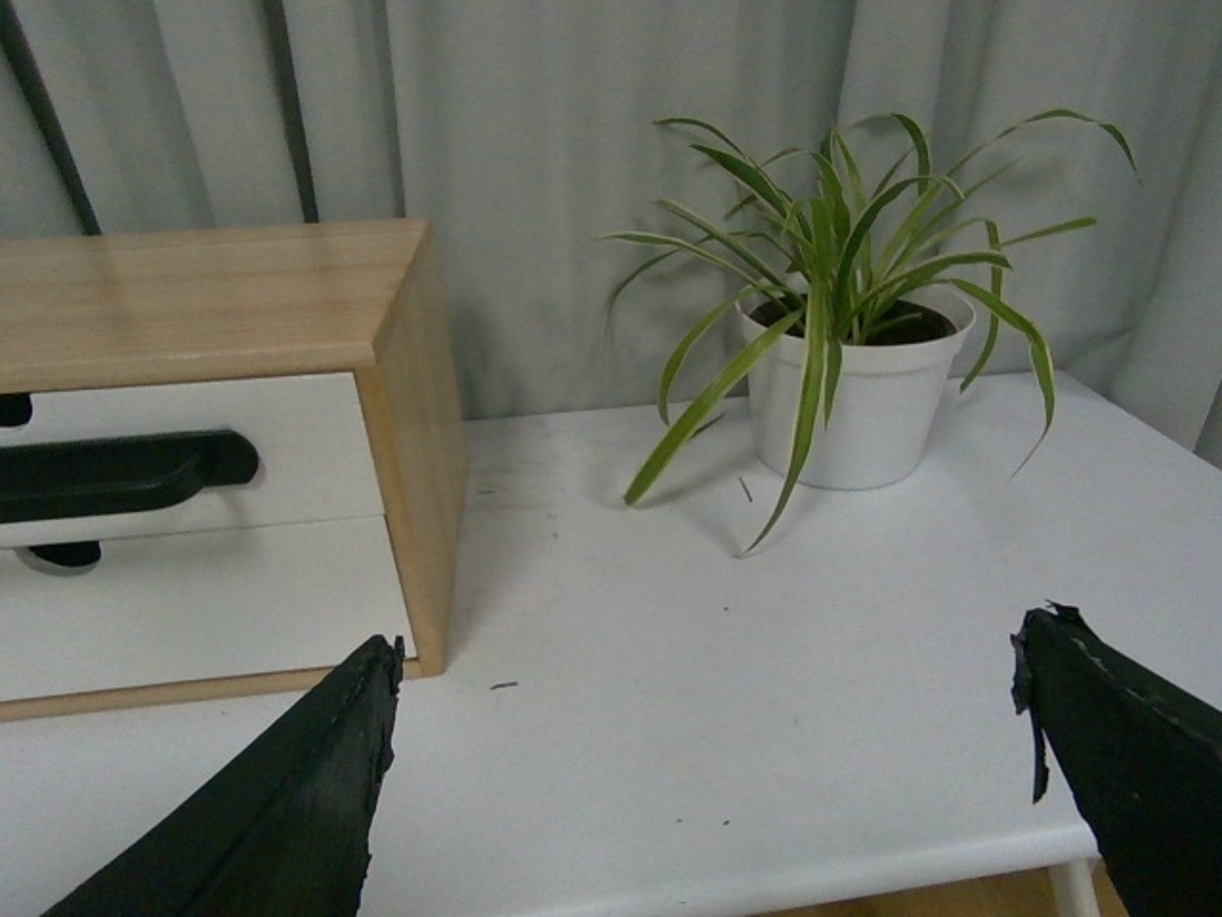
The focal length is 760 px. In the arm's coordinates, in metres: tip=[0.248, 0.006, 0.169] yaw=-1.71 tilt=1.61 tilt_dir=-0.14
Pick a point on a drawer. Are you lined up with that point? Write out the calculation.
Drawer: pixel (289, 430)
Going straight down, the gripper lands: below the picture
Offset right in the picture ≈ -0.161 m
Offset up in the picture ≈ 0.242 m
Picture right, in the arm's axes = (cos(yaw), sin(yaw)) = (cos(-1.71), sin(-1.71)) = (-0.139, -0.990)
Picture up, in the arm's axes = (-sin(yaw), cos(yaw)) = (0.990, -0.139)
Move = offset right × picture right + offset up × picture up = -0.161 × (-0.139, -0.990) + 0.242 × (0.990, -0.139) = (0.262, 0.126) m
Goal = tip + move = (0.248, 0.006) + (0.262, 0.126) = (0.510, 0.132) m
Distance to move = √(0.262² + 0.126²) = 0.291 m
Lined up (within 0.02 m)? 0.291 ≥ 0.02, so no
